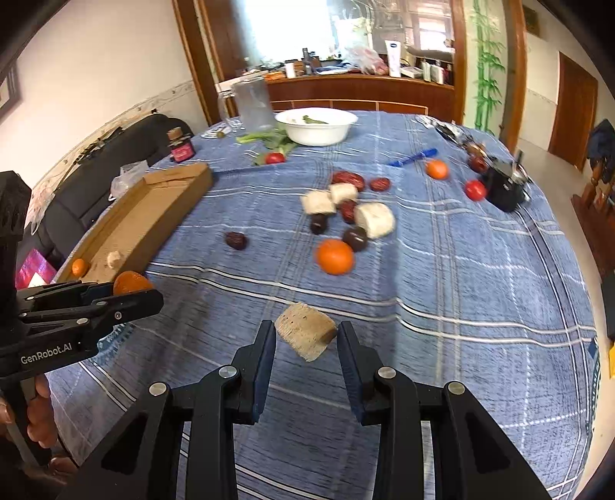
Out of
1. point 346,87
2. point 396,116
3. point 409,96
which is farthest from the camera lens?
point 346,87

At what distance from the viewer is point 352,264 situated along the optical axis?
0.21m

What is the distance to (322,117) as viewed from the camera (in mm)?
425

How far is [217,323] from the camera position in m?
0.20

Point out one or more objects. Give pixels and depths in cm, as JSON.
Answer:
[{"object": "white bowl", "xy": [315, 125], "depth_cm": 34.4}, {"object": "pale cut chunk", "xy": [306, 331], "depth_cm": 11.4}]

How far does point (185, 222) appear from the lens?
0.31 metres

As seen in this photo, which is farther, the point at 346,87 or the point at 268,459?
the point at 346,87

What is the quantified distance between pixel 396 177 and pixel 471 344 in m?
0.24

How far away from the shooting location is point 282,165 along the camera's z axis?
0.34 meters

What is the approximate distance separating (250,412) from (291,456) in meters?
0.10

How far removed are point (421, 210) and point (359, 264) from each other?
11.7 cm

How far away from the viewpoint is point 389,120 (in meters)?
0.46

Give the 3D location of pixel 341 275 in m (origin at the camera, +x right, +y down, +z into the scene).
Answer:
(0.034, 0.010, 0.212)

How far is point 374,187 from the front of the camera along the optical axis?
28.2 centimetres

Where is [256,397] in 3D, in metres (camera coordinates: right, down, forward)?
(-0.016, 0.044, 0.069)

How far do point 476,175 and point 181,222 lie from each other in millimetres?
476

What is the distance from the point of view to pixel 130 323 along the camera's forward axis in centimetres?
20.9

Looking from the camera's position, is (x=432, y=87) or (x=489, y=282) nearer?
(x=489, y=282)
